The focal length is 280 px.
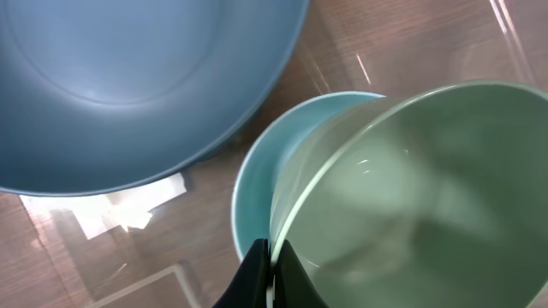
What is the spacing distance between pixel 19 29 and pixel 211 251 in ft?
0.557

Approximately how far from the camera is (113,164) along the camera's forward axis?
5.19 inches

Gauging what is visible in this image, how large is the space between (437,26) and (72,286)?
30.5 cm

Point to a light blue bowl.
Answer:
(257,184)

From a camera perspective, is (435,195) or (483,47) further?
(483,47)

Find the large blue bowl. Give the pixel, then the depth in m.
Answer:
[128, 77], 0.160 m

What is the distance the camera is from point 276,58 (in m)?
0.119

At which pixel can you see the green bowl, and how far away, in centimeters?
(411, 198), 14.5 centimeters

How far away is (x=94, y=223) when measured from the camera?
0.180 metres

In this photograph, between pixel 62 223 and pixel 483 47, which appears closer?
pixel 62 223

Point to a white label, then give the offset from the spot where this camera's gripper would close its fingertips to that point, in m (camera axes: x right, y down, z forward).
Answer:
(125,204), offset (-0.097, -0.001, 0.086)

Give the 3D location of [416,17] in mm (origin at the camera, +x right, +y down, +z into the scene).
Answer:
(100, -97, 195)

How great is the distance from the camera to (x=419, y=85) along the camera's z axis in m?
0.195

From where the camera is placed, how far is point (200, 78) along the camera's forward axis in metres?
0.158

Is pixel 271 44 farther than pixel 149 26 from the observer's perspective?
No

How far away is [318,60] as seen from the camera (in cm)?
19.0

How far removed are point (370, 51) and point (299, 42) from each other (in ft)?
0.164

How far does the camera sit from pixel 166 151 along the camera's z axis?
0.135 metres

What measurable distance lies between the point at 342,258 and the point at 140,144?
0.121m

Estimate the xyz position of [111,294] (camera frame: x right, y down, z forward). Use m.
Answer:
(-0.107, 0.092, 0.181)

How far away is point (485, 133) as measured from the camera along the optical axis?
11.5cm
